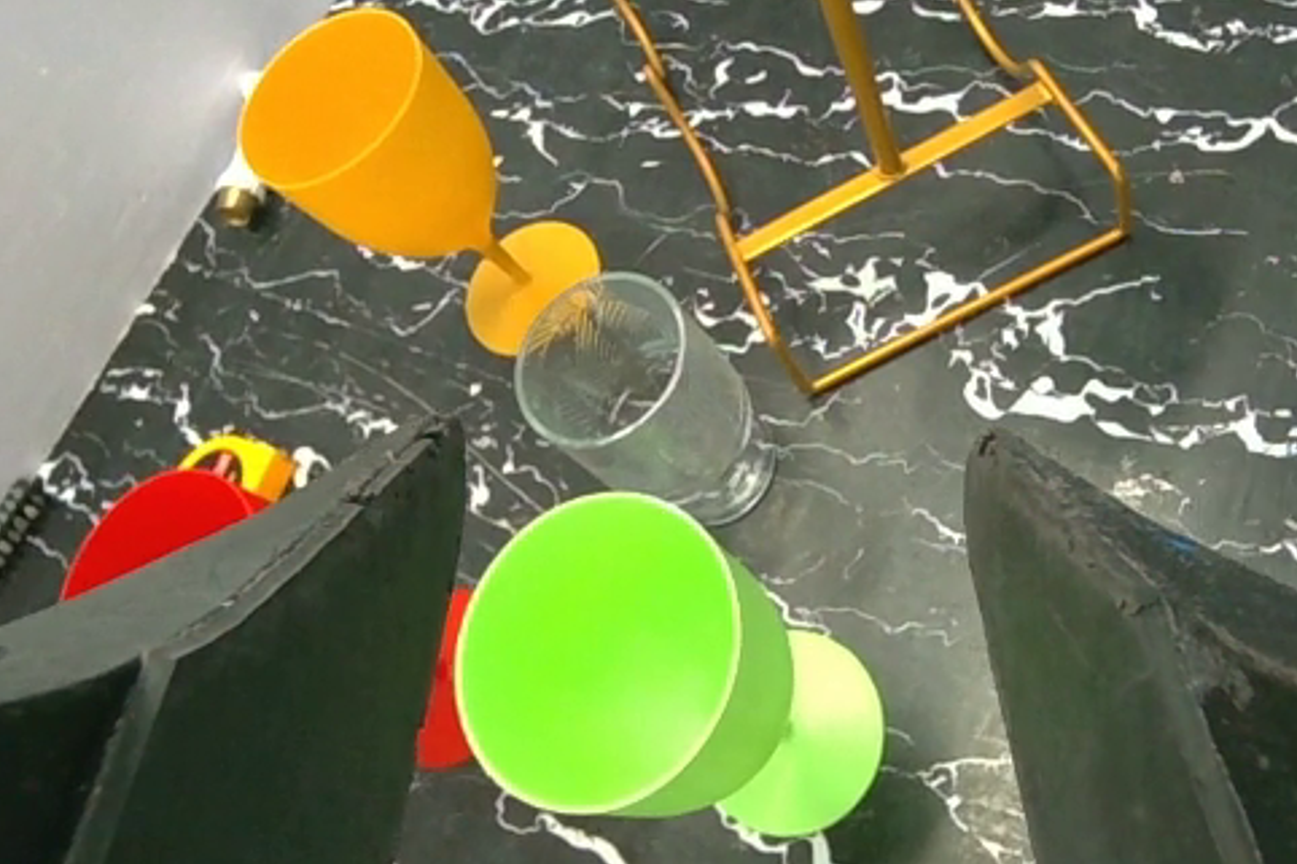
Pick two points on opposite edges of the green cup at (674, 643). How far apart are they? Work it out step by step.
Real size ≈ 7.6 cm
Edge pixels: (656, 818), (688, 515)
Apparent size = √((688 - 656)² + (818 - 515)²) = 305 px
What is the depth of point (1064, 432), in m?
0.46
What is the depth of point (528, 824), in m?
0.46
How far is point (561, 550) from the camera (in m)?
0.34
